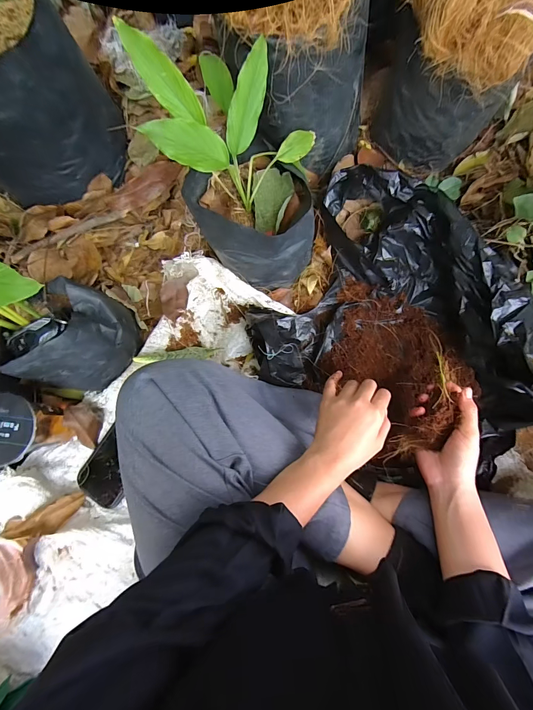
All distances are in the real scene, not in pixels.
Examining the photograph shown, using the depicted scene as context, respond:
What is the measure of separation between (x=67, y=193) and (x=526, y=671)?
0.819 m

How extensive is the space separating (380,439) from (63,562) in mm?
513

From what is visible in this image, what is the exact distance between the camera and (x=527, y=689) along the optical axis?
0.863 ft

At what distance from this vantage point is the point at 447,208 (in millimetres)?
413

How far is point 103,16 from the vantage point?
67.6cm

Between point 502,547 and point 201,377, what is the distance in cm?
38.3

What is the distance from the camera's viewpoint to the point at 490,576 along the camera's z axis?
0.313 metres

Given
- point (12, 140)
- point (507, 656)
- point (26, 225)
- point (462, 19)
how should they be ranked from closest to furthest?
1. point (507, 656)
2. point (462, 19)
3. point (12, 140)
4. point (26, 225)

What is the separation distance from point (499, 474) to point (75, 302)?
649mm

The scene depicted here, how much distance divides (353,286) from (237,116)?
0.931 ft

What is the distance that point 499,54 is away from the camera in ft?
1.083

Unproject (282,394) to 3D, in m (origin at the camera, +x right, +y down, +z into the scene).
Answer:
(0.023, 0.058, 0.469)

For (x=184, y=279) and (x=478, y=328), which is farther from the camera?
(x=184, y=279)

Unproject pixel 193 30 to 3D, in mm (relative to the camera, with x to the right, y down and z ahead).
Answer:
(-138, -613, 609)

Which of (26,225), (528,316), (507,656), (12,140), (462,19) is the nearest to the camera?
(507,656)

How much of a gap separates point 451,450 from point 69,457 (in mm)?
554

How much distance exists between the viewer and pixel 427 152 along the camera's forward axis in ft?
1.599

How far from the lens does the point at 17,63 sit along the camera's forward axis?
39.1 centimetres

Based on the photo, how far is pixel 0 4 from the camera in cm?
44.9

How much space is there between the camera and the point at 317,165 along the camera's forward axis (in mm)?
500

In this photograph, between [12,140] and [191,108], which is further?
[12,140]

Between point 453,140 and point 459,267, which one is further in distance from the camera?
point 453,140

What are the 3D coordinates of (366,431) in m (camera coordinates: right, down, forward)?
(0.112, 0.086, 0.361)
